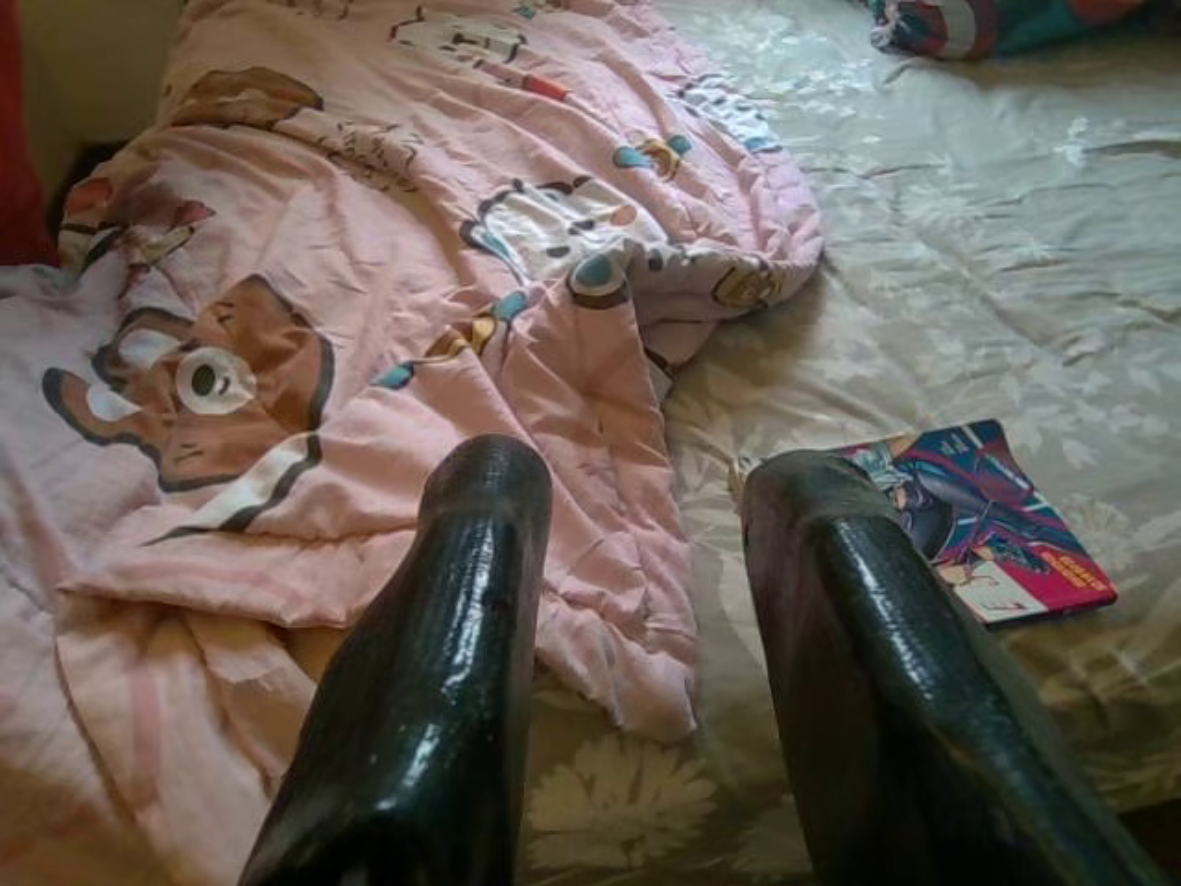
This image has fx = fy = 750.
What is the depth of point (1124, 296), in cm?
70.9
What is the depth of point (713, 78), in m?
0.976
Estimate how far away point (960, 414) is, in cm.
57.4
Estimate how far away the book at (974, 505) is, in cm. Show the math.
Actual size ≈ 14.9 cm
Edges: (915, 434), (1063, 613)
Size in pixels = √((1063 - 915)² + (613 - 434)²) = 232 px
Depth = focal length × actual size / size in pixels = 750 × 14.9 / 232 = 48.2 cm
